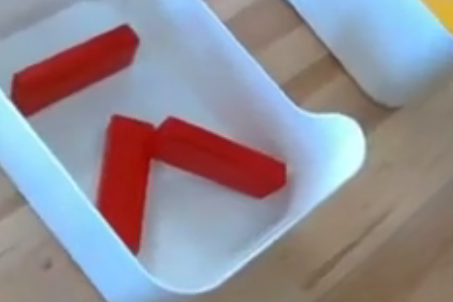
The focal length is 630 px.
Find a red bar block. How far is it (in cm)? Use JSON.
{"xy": [192, 148], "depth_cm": 33.9}
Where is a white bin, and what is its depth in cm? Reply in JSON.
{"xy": [6, 16], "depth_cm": 34.7}
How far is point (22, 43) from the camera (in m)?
0.363
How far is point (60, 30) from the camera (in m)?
0.372
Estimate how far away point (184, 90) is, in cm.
38.0
